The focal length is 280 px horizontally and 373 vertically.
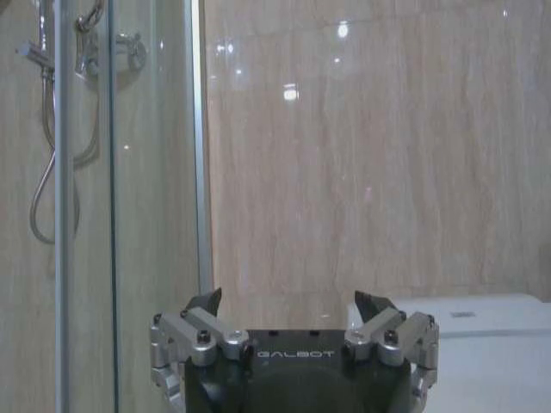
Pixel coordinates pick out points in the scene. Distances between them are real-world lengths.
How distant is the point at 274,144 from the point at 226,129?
6.12 inches

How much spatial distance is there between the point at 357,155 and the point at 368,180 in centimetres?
6.1

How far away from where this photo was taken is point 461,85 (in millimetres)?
773

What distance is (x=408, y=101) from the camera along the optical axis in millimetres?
789

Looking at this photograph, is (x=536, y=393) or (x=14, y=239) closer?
(x=536, y=393)

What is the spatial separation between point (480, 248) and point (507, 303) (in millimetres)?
226

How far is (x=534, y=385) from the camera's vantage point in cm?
44.6

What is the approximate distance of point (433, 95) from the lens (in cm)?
78.1

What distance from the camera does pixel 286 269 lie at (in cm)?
79.7

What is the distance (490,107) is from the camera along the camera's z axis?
2.484 ft

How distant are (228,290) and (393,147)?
0.564 metres

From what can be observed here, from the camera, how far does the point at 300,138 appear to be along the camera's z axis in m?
0.825

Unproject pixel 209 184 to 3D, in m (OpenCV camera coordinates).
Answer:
(-0.206, -0.067, 0.844)

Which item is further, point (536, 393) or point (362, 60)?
point (362, 60)

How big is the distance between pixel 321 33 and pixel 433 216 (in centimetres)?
51.9

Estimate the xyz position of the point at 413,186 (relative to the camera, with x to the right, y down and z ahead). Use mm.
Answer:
(379, -58, 769)

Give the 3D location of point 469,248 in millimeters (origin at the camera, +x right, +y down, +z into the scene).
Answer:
(515, 68, 737)

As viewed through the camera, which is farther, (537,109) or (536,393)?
(537,109)

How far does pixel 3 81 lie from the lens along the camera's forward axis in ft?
2.854

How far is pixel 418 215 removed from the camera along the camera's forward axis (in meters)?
0.761

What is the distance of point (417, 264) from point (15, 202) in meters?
1.217
